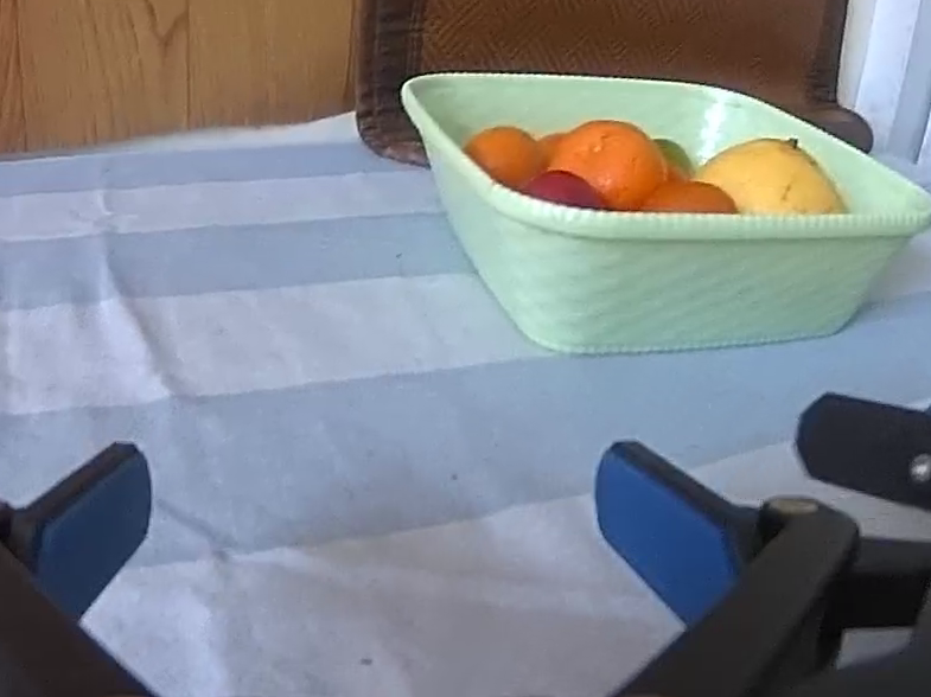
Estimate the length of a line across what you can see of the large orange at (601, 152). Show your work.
True size ≈ 3.4 cm
Endpoints: (568, 131), (656, 187)
Size in the image = sqrt((656 - 568)^2 + (187 - 131)^2) = 104 px
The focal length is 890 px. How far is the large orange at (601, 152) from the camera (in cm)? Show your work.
Depth = focal length * true size / size in the image = 890 * 3.4 / 104 = 29.1 cm
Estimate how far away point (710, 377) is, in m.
0.259
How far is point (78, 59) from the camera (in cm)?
42.6
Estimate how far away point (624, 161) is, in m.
0.272
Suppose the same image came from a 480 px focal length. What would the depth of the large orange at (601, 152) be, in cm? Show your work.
Depth = focal length * true size / size in the image = 480 * 3.4 / 104 = 15.7 cm
